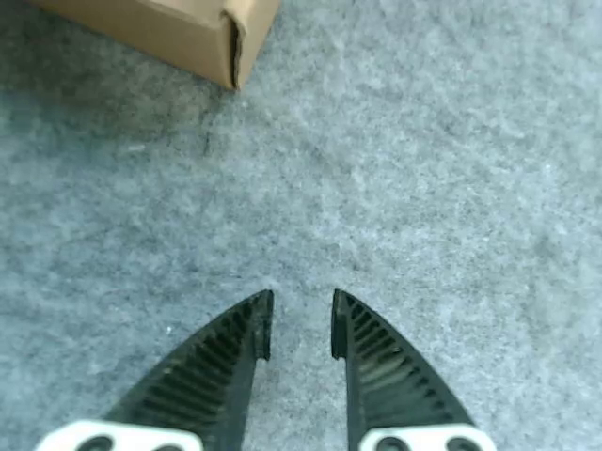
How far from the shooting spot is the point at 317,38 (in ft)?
0.47

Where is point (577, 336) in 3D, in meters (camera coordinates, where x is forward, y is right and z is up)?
(0.147, 0.091, -0.038)

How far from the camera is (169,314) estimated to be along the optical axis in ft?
0.42

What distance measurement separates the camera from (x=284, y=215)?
136 millimetres

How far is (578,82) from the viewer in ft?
0.52

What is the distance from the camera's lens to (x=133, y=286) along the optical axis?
127 millimetres

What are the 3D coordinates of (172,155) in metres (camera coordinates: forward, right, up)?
(0.133, -0.044, 0.022)

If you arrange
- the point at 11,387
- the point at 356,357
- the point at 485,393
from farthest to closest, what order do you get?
the point at 485,393 → the point at 11,387 → the point at 356,357

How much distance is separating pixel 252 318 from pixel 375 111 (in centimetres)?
8.1

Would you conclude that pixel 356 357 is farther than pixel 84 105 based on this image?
No

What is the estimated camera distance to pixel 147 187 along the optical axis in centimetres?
13.1

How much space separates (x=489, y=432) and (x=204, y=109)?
140mm

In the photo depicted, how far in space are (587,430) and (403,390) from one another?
9.9 centimetres

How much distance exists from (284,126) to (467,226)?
0.07 metres

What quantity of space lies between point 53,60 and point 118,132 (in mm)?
30

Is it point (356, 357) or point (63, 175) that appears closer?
point (356, 357)

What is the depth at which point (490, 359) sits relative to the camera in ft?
0.46

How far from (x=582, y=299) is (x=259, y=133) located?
0.12 m

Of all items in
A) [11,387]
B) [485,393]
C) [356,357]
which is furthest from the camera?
[485,393]

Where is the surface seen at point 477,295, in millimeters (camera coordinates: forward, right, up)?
(143, 56, -23)

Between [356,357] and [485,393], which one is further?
[485,393]

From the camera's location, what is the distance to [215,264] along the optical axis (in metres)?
0.13

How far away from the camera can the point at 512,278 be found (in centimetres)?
14.5
